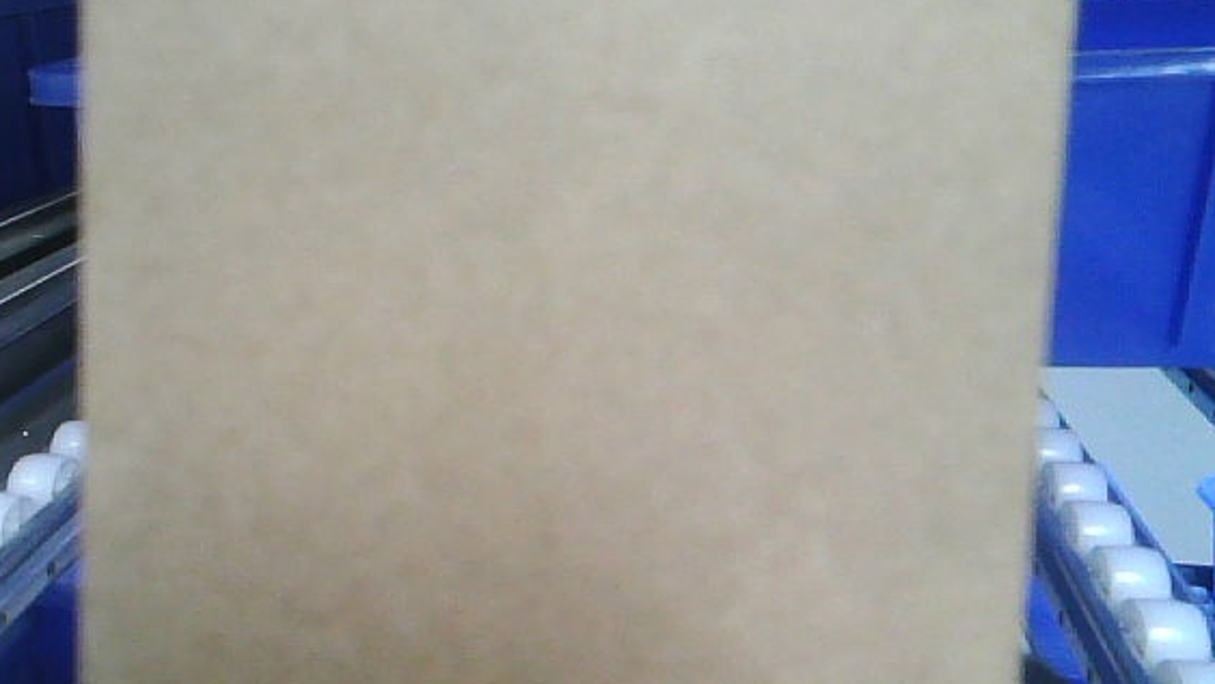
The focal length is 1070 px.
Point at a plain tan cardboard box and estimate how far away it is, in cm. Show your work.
Pixel: (568, 234)
Edges: (87, 383), (1032, 388)
Size in pixels = sqrt((1032 - 87)^2 + (388 - 383)^2) = 945 px
Real size: about 6.1 cm
Depth = focal length * real size / size in pixels = 1070 * 6.1 / 945 = 6.9 cm
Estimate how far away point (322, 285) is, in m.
0.07
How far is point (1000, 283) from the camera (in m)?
0.07
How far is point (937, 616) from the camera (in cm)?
7.0
